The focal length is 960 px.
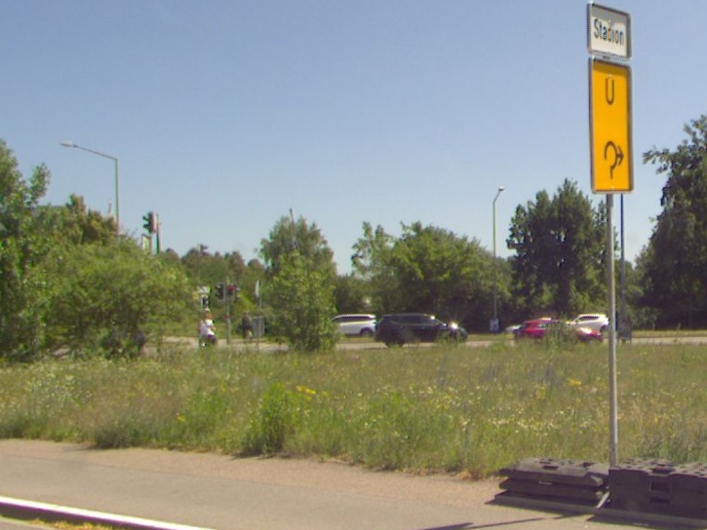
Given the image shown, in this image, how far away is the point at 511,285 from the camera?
74.7 metres

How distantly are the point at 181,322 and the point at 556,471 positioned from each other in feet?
74.0

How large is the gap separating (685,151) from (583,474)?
132 ft

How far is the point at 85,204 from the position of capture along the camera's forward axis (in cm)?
7876

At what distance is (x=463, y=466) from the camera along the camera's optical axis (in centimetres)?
836

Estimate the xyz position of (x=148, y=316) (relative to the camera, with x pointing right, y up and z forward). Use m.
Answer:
(-5.59, -1.43, 28.73)

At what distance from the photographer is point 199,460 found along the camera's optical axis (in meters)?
10.2

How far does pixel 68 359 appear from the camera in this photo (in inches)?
1041

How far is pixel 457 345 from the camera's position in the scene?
33.6m

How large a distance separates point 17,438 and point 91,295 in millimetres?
15004

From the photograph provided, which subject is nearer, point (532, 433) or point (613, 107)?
point (613, 107)

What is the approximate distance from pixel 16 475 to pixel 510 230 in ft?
204

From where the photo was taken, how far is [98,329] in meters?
27.5

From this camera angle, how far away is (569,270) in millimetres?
68773

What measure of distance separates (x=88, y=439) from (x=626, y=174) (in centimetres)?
756

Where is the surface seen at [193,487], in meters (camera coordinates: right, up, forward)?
(-1.34, -1.86, 8.66)

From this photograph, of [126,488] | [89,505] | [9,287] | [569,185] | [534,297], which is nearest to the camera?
[89,505]

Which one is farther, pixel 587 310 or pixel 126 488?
pixel 587 310

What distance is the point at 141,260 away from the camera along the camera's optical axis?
29.8 metres

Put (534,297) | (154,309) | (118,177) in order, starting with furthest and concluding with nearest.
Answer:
(534,297) → (118,177) → (154,309)

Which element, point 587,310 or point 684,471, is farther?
point 587,310

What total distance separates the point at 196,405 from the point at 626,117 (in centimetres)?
636

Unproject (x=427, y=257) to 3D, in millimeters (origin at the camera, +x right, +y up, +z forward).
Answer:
(5297, 536, 67905)
